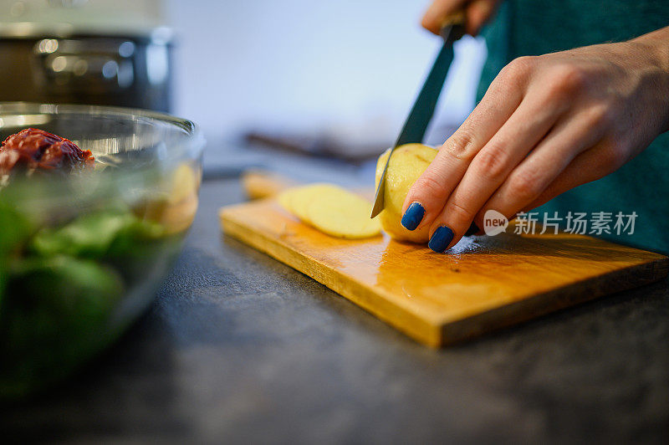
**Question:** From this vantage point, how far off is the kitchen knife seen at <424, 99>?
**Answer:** Approx. 48 cm.

